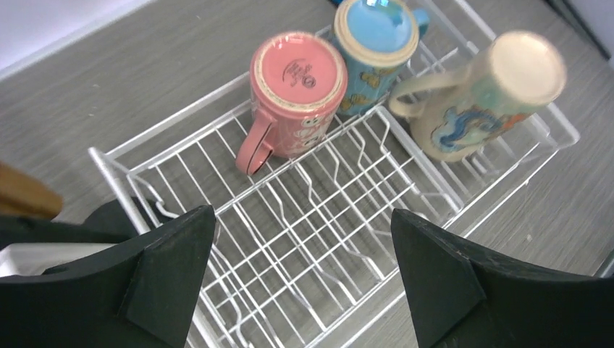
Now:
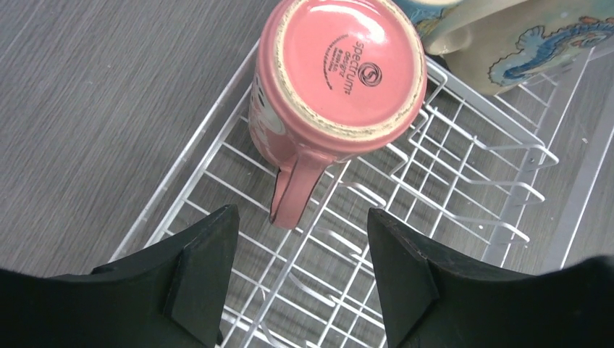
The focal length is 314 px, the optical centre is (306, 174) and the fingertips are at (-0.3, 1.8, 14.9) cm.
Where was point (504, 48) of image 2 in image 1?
[438, 119]
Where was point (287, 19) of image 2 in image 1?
[268, 46]
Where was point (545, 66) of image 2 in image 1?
[466, 140]
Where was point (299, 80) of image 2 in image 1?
[268, 73]
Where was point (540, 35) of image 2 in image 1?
[455, 114]
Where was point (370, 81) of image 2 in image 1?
[308, 85]
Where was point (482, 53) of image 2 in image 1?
[428, 122]
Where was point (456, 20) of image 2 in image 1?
[403, 87]
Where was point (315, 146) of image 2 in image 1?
[268, 110]
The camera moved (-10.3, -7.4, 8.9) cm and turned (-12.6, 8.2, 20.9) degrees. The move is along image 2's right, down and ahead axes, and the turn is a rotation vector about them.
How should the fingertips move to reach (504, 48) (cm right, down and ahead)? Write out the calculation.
In image 1: (438, 119)
Lens distortion: small
With the camera's turn undone = (438, 119) rotated by (12.6, -8.2, -20.9) degrees = (355, 11)
Shift in x = 355 − 504 = -149 px
Pixels from centre = 355 − 306 = 49 px
Depth = (focal length × move right − pixels from centre × move ahead) ÷ shift = (314 × (-10.3) − 49 × 8.9) ÷ (-149) = (-3234.2 − 436.1) ÷ (-149) = -3670.3 ÷ (-149) = 24.6 cm
Right of the camera ≈ 15.7 cm
Down from the camera ≈ -10.0 cm
From the fingertips = (right, down, depth) − fingertips = (15.7, -10.0, 24.6) − (-0.3, 1.8, 14.9) = (16.0, -11.8, 9.7) cm
Between the fingers? no
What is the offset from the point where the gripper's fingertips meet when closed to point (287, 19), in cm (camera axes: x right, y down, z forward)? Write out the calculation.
In image 1: (268, 46)
Lens distortion: small
With the camera's turn undone = (268, 46) rotated by (12.6, -8.2, -20.9) degrees = (150, -14)
Shift in x = 150 − 287 = -137 px
Pixels from centre = 150 − 306 = -156 px
Depth = (focal length × move right − pixels from centre × move ahead) ÷ shift = (314 × (-10.3) − (-156) × 8.9) ÷ (-137) = (-3234.2 − (-1388.4)) ÷ (-137) = -1845.8 ÷ (-137) = 13.5 cm
Right of the camera = (x − centre x) × depth ÷ focal length = (287 − 306) × 13.5 ÷ 314 = -0.8 cm
Down from the camera = (y − centre y) × depth ÷ focal length = (19 − 174) × 13.5 ÷ 314 = -6.7 cm
From the fingertips = (right, down, depth) − fingertips = (-0.8, -6.7, 13.5) − (-0.3, 1.8, 14.9) = (-0.5, -8.5, -1.4) cm
Between the fingers? no
